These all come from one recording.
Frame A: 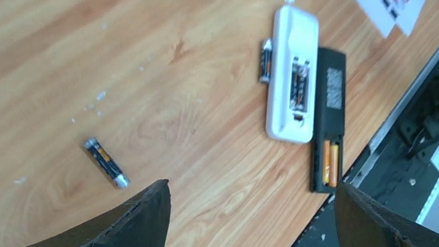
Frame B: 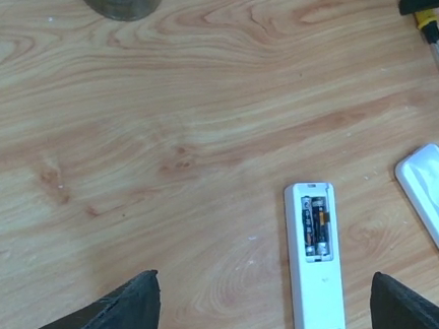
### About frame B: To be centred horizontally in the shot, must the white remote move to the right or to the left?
left

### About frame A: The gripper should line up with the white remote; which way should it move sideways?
right

